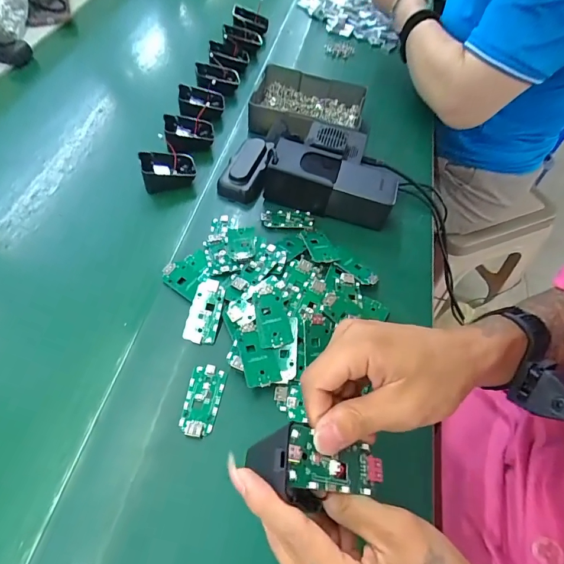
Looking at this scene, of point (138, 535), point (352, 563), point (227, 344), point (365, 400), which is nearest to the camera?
point (352, 563)

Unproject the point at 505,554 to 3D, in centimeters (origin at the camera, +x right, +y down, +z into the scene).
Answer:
(20.0, 24.4, 35.1)

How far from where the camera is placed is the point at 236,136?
58.6 cm

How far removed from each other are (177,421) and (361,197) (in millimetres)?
313

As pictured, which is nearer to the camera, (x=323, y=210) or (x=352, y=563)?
(x=352, y=563)

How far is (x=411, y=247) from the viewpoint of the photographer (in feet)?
1.617

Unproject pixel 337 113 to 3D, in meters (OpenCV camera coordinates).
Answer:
(0.087, -0.263, 0.614)

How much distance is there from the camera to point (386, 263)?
46.8cm

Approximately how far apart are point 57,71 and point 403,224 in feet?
2.376

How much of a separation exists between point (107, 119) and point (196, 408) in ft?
1.594

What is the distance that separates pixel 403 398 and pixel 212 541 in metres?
0.202

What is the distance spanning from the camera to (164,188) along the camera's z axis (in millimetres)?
505

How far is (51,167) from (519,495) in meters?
0.662

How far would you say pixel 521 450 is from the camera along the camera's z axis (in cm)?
38.3

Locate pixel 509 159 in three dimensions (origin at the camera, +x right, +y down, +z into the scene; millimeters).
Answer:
(414, -224, 716)

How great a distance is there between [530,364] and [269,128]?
0.443m

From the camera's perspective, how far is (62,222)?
53.1 centimetres

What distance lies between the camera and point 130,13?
0.994 meters

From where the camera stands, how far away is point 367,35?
2.605ft

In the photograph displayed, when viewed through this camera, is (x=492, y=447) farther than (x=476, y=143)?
No

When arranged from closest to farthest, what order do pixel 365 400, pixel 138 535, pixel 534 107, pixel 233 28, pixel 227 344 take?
pixel 365 400 < pixel 138 535 < pixel 227 344 < pixel 534 107 < pixel 233 28

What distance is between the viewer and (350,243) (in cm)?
47.9

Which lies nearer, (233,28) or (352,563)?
(352,563)
